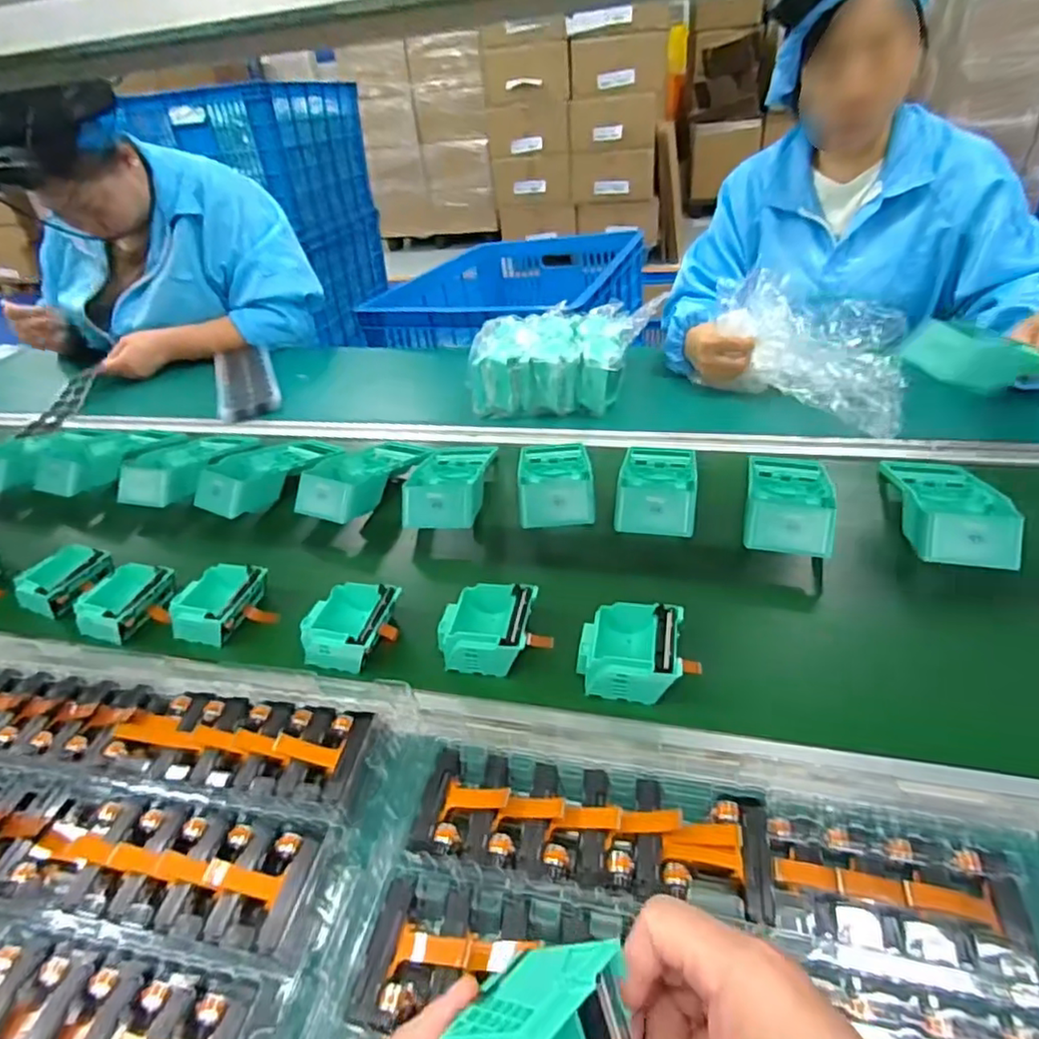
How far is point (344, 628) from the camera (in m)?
0.529
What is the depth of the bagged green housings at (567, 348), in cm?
91.3
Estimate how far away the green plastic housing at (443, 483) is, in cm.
73.1
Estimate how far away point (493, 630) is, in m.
0.509
